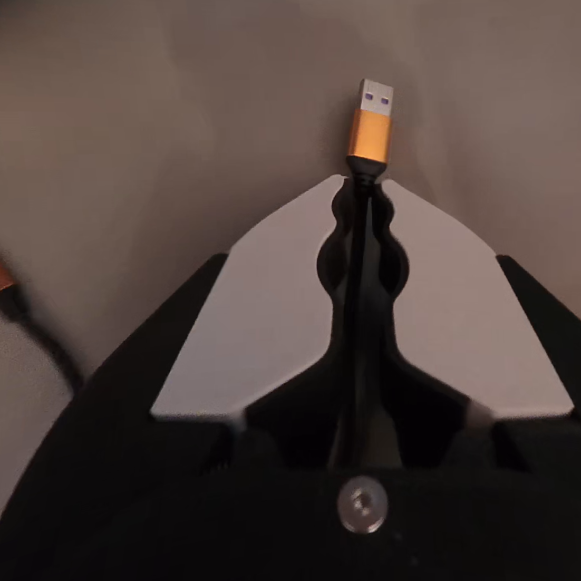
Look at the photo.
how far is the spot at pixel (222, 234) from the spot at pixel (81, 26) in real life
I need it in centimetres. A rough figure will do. 13 cm.
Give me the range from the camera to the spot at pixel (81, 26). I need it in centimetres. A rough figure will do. 20 cm.
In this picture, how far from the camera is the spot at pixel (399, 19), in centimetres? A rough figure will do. 15 cm.
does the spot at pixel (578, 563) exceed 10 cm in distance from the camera Nope.
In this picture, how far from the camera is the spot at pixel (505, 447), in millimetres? 62 mm.
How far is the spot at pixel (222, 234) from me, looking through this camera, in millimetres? 167 mm.
